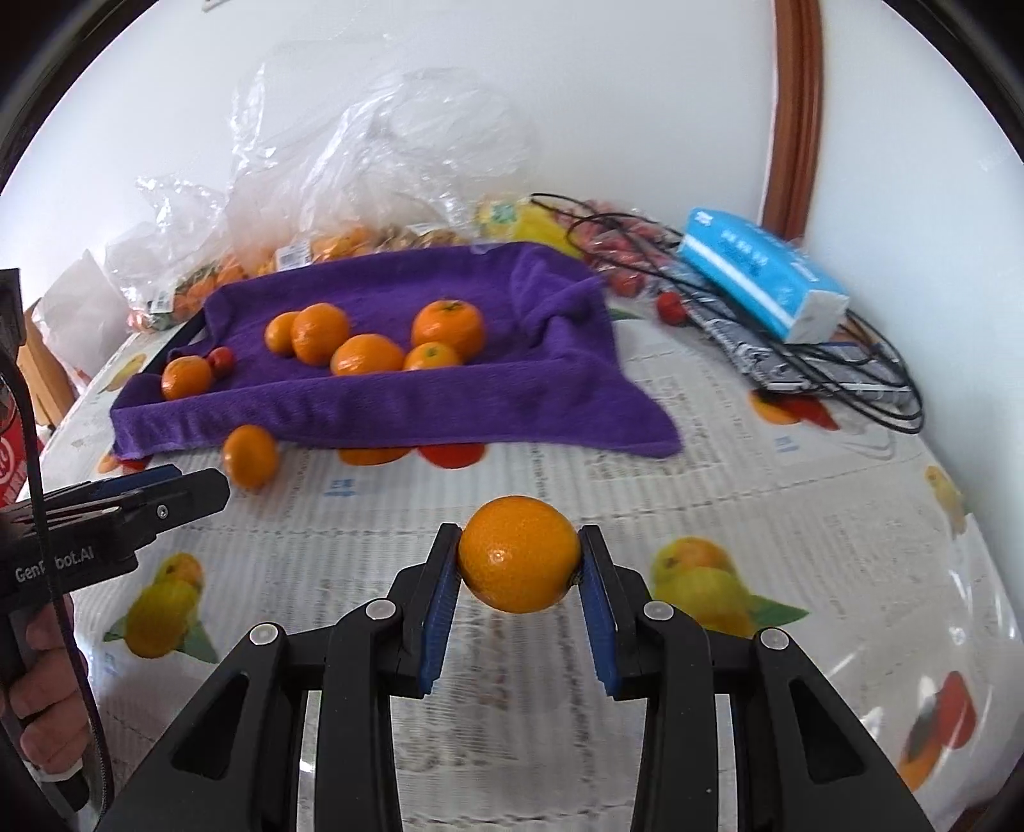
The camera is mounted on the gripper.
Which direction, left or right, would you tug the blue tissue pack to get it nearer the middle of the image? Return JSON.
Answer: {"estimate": "left"}
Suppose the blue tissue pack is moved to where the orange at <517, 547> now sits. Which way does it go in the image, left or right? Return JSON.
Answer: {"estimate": "left"}
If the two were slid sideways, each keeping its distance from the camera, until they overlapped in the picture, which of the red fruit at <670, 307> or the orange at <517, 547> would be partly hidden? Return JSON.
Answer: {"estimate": "the red fruit"}
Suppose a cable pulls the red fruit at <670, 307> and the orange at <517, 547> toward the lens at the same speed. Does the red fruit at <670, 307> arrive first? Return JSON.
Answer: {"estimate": "no"}
